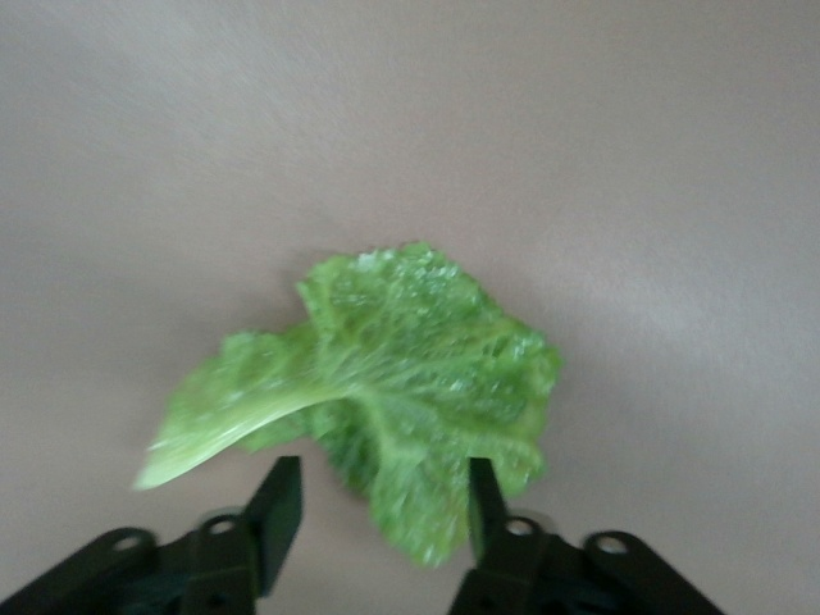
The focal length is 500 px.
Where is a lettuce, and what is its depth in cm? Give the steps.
Position in the image: (408, 374)
Edge pixels: (222, 349), (539, 435)
Apparent size = √((539 - 222)² + (435 - 349)²) = 328 px
True size ≈ 13.7 cm
Depth = focal length × true size / apparent size = 500 × 13.7 / 328 = 20.9 cm
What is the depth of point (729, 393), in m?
0.237
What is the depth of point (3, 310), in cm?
20.1
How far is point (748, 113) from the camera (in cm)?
21.1
